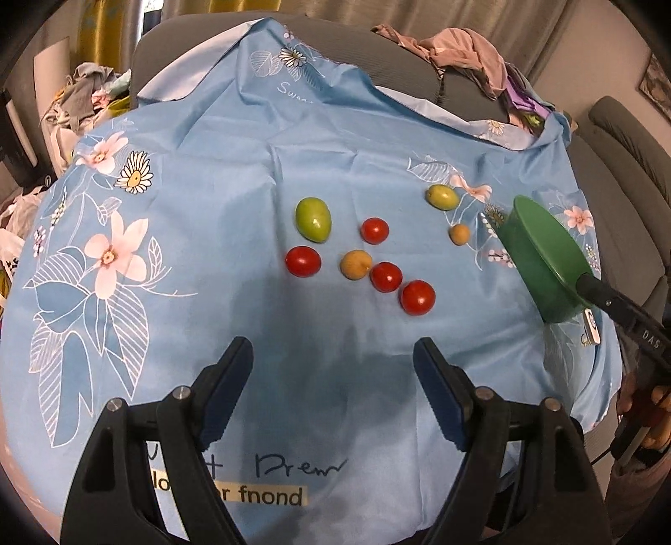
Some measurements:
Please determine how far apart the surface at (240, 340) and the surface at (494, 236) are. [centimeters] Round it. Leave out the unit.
32
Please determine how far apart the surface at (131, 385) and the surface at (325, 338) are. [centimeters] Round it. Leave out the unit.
15
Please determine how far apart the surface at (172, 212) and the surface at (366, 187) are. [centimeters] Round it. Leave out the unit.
23
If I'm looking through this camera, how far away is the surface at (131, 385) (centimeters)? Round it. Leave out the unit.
12
